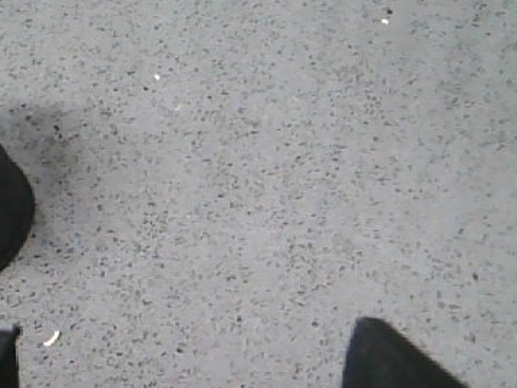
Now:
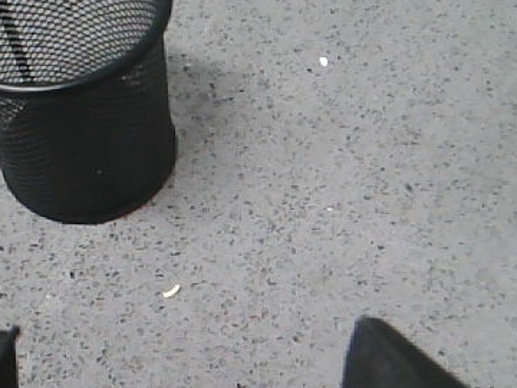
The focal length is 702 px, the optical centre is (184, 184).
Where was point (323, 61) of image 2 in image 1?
[157, 76]
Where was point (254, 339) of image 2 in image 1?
[140, 362]
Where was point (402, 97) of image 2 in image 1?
[235, 91]
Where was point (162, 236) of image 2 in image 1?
[35, 287]
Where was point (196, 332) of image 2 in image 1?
[83, 372]
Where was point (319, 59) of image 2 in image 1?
[152, 76]
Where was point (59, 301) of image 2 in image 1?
out of view
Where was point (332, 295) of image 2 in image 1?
[205, 297]
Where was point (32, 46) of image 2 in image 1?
out of view
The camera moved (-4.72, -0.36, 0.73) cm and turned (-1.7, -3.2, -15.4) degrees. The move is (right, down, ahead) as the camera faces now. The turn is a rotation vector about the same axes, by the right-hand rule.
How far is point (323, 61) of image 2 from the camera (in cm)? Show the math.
Match in image 1: (157, 76)
Lens distortion: small
Corrected for the turn = (157, 76) rotated by (1.7, 3.2, 15.4) degrees = (228, 57)
Disparity in x = 228 - 323 = -95 px
Pixels from centre = 228 - 184 = 44 px
Depth = (focal length * move right - pixels from centre * move ahead) / disparity = (702 * (-4.72) - 44 * 0.73) / (-95) = (-3313.44 - 32.12) / (-95) = -3345.56 / (-95) = 35.2 cm
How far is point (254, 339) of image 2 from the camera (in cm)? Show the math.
Match in image 1: (140, 362)
Lens distortion: small
Corrected for the turn = (140, 362) rotated by (1.7, 3.2, 15.4) degrees = (137, 327)
Disparity in x = 137 - 254 = -117 px
Pixels from centre = 137 - 184 = -47 px
Depth = (focal length * move right - pixels from centre * move ahead) / disparity = (702 * (-4.72) - (-47) * 0.73) / (-117) = (-3313.44 - (-34.31)) / (-117) = -3279.13 / (-117) = 28.0 cm
